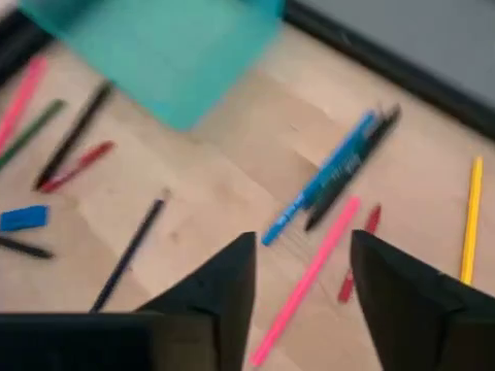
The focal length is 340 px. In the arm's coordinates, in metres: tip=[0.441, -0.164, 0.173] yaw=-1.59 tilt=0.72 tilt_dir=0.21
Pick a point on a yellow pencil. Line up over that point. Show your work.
Yellow pencil: pixel (470, 216)
Where the gripper would land: (326, 280)
Gap right in the picture: about 0.120 m
Gap up in the picture: about 0.049 m
Picture right, in the arm's axes = (cos(yaw), sin(yaw)) = (cos(-1.59), sin(-1.59)) = (-0.019, -1.000)
Picture up, in the arm's axes = (-sin(yaw), cos(yaw)) = (1.000, -0.019)
Move = gap right * picture right + gap up * picture up = 0.120 * (-0.019, -1.000) + 0.049 * (1.000, -0.019) = (0.047, -0.121) m
New position = tip + move = (0.441, -0.164) + (0.047, -0.121) = (0.488, -0.285) m
Distance to move = sqrt(0.047^2 + (-0.121)^2) = 0.130 m
Lined up before the move (within 0.02 m)? 0.130 >= 0.02, so no
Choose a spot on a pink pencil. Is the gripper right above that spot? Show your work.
Pink pencil: pixel (311, 272)
Where the gripper would land: (326, 280)
Gap right in the picture: about -0.011 m
Gap up in the picture: about 0.007 m
Picture right, in the arm's axes = (cos(yaw), sin(yaw)) = (cos(-1.59), sin(-1.59)) = (-0.019, -1.000)
Picture up, in the arm's axes = (-sin(yaw), cos(yaw)) = (1.000, -0.019)
Move = gap right * picture right + gap up * picture up = -0.011 * (-0.019, -1.000) + 0.007 * (1.000, -0.019) = (0.007, 0.011) m
New position = tip + move = (0.441, -0.164) + (0.007, 0.011) = (0.448, -0.153) m
Distance to move = sqrt(0.007^2 + 0.011^2) = 0.013 m
Lined up (within 0.02 m)? 0.013 < 0.02, so yes
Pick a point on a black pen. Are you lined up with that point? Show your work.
Black pen: pixel (357, 165)
Where the gripper would land: (326, 280)
Gap right in the picture: about 0.033 m
Gap up in the picture: about 0.101 m
Picture right, in the arm's axes = (cos(yaw), sin(yaw)) = (cos(-1.59), sin(-1.59)) = (-0.019, -1.000)
Picture up, in the arm's axes = (-sin(yaw), cos(yaw)) = (1.000, -0.019)
Move = gap right * picture right + gap up * picture up = 0.033 * (-0.019, -1.000) + 0.101 * (1.000, -0.019) = (0.100, -0.035) m
New position = tip + move = (0.441, -0.164) + (0.100, -0.035) = (0.541, -0.199) m
Distance to move = sqrt(0.100^2 + (-0.035)^2) = 0.106 m
Lined up (within 0.02 m)? 0.106 >= 0.02, so no
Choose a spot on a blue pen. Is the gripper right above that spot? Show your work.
Blue pen: pixel (323, 177)
Where the gripper would land: (326, 280)
Gap right in the picture: about 0.002 m
Gap up in the picture: about 0.090 m
Picture right, in the arm's axes = (cos(yaw), sin(yaw)) = (cos(-1.59), sin(-1.59)) = (-0.019, -1.000)
Picture up, in the arm's axes = (-sin(yaw), cos(yaw)) = (1.000, -0.019)
Move = gap right * picture right + gap up * picture up = 0.002 * (-0.019, -1.000) + 0.090 * (1.000, -0.019) = (0.090, -0.004) m
New position = tip + move = (0.441, -0.164) + (0.090, -0.004) = (0.531, -0.168) m
Distance to move = sqrt(0.090^2 + (-0.004)^2) = 0.090 m
Lined up (within 0.02 m)? 0.090 >= 0.02, so no
